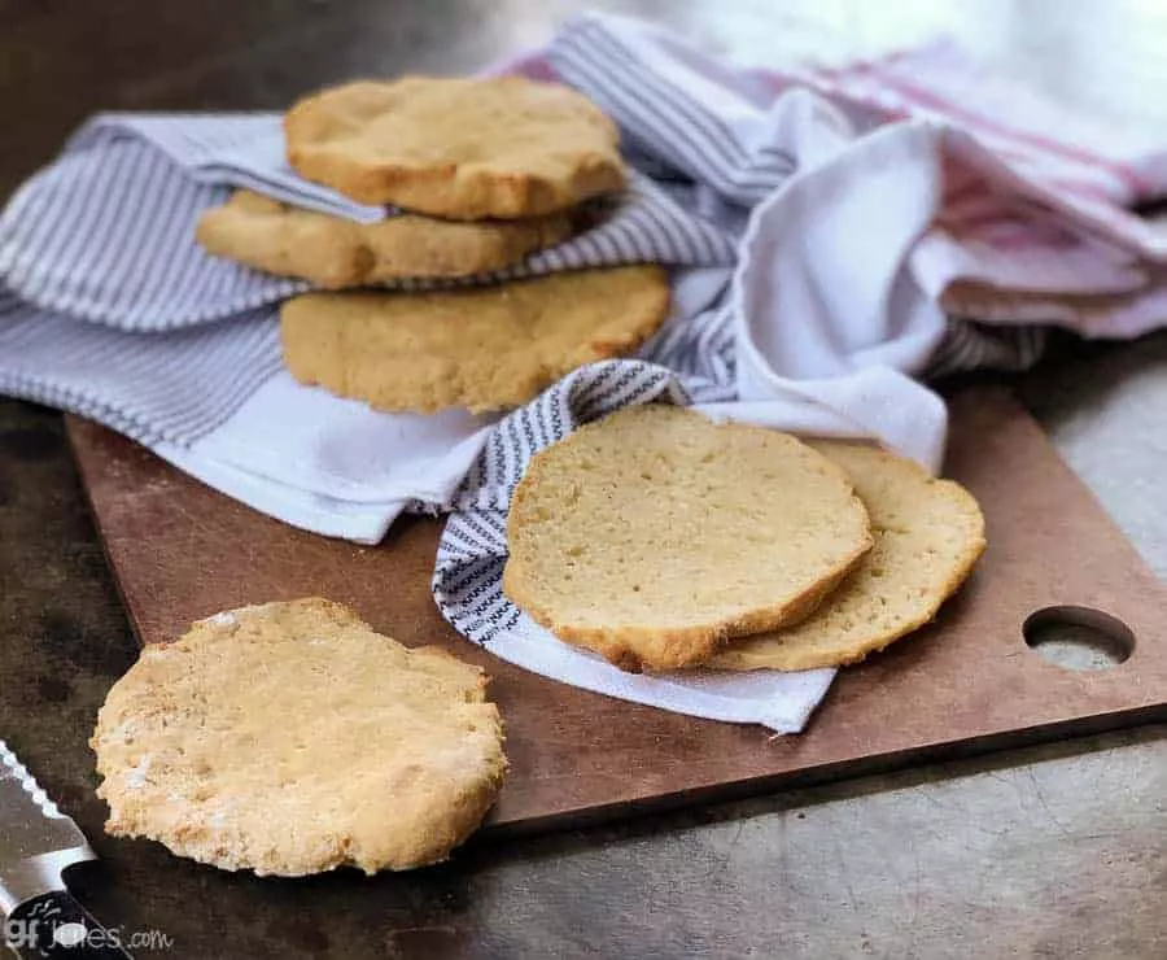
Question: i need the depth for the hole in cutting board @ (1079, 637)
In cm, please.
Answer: 64cm.

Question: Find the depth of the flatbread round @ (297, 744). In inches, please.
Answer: 22in.

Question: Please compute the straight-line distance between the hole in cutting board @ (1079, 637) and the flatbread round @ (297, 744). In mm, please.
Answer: 215mm.

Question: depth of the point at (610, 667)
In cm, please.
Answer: 61cm.

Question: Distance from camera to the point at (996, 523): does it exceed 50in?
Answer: No.

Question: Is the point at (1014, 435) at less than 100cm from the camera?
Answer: Yes.

